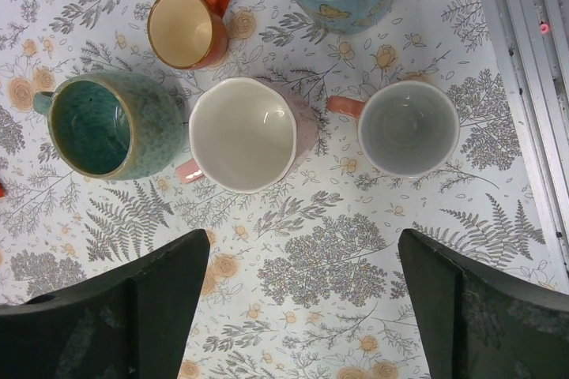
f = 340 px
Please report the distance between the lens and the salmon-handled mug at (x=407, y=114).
About 12 inches
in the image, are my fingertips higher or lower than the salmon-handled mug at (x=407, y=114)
Lower
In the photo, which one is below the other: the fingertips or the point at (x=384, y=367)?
The point at (x=384, y=367)
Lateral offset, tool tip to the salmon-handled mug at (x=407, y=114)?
Right: 4 inches
